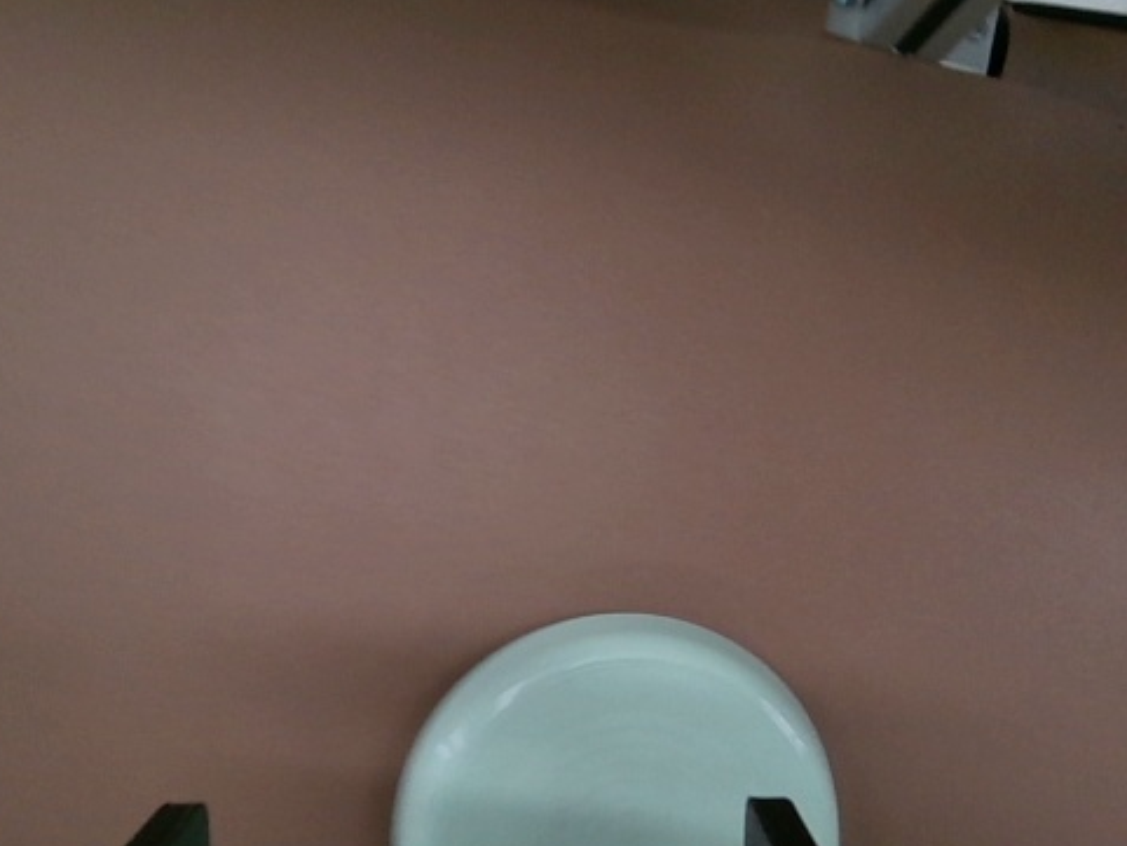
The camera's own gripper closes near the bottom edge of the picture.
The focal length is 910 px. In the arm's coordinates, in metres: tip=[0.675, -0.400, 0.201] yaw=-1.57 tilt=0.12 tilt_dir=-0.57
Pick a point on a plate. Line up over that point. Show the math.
Plate: at (582, 776)
Spot straight below the gripper: (477, 635)
Offset right in the image ~ 0.040 m
Offset up in the image ~ -0.054 m
Image right, in the arm's axes = (cos(yaw), sin(yaw)) = (cos(-1.57), sin(-1.57)) = (0.001, -1.000)
Image up, in the arm's axes = (-sin(yaw), cos(yaw)) = (1.000, 0.001)
Move = offset right * image right + offset up * image up = 0.040 * (0.001, -1.000) + (-0.054) * (1.000, 0.001) = (-0.054, -0.040) m
Target = tip + move = (0.675, -0.400) + (-0.054, -0.040) = (0.621, -0.440) m
Distance to move = sqrt((-0.054)**2 + (-0.040)**2) = 0.067 m
Lined up before the move (within 0.02 m)? 0.067 >= 0.02, so no
